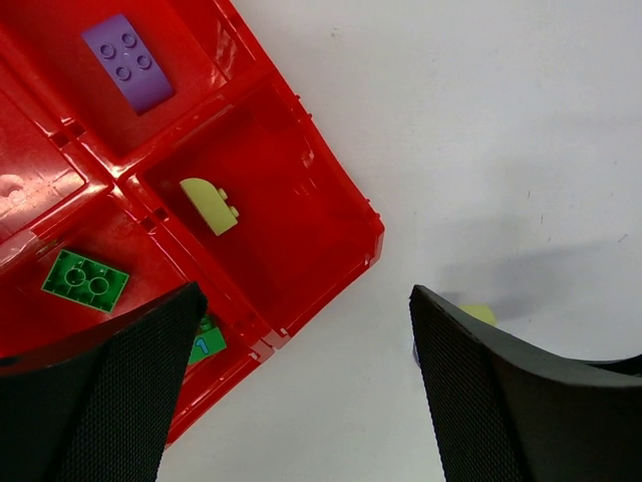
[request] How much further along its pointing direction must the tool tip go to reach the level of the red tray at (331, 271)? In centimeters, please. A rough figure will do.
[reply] 11
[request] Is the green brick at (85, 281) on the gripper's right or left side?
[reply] left
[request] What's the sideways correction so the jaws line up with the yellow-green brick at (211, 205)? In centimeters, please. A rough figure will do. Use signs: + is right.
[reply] -8
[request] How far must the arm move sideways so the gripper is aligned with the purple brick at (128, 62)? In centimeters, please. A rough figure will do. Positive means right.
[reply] -13
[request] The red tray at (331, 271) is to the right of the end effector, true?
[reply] yes
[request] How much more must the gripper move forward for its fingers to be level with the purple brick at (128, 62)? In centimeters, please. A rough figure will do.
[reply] 18
